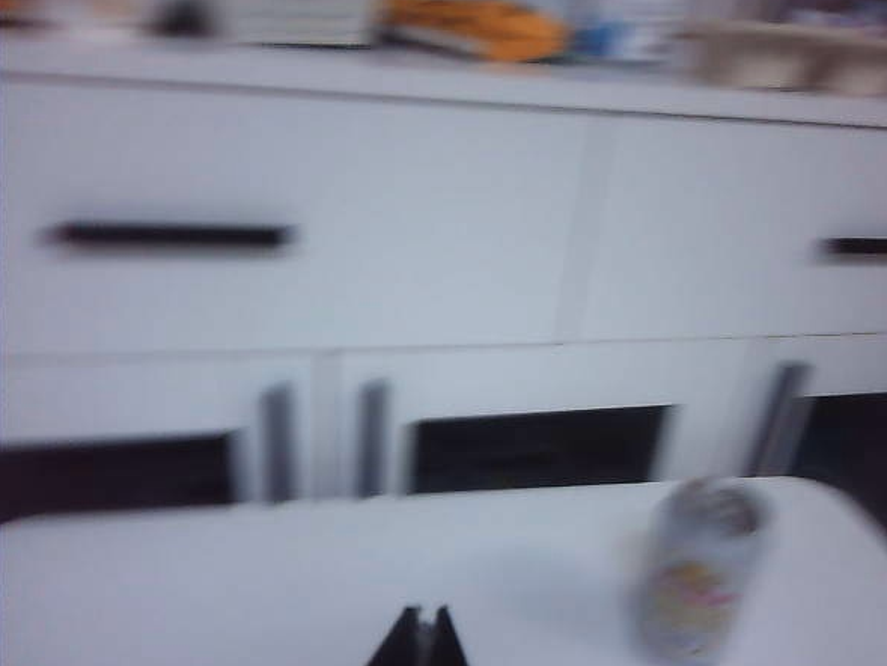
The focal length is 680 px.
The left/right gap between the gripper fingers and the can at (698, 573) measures thirteen centimetres to the right.
